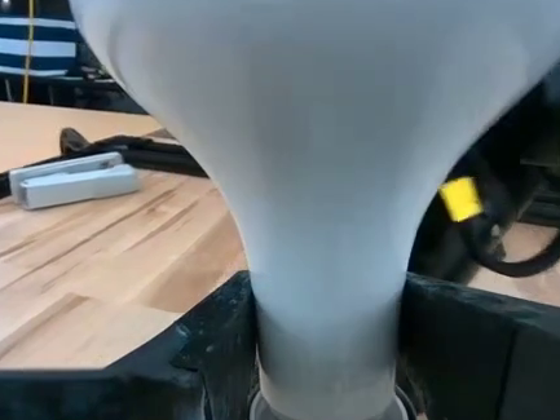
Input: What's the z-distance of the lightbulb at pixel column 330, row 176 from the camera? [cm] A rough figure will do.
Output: 6 cm.
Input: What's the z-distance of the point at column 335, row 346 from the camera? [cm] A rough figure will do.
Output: 9 cm.
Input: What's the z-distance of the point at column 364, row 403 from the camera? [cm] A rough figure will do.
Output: 9 cm.
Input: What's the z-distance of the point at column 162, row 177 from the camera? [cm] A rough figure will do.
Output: 53 cm.
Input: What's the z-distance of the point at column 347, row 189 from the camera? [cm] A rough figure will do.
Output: 7 cm.
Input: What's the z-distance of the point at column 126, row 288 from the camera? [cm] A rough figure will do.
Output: 29 cm.
